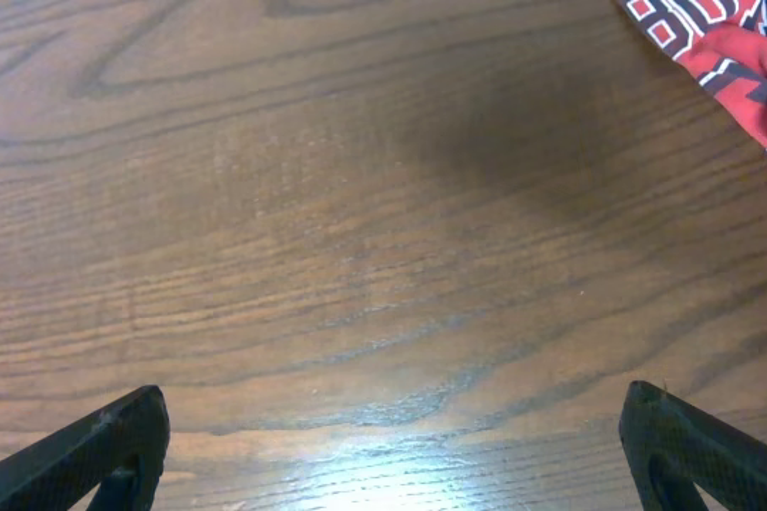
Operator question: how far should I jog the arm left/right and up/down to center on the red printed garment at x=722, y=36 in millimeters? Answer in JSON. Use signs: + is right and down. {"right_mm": 142, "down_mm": -75}
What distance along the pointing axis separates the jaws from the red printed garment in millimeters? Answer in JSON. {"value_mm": 147}
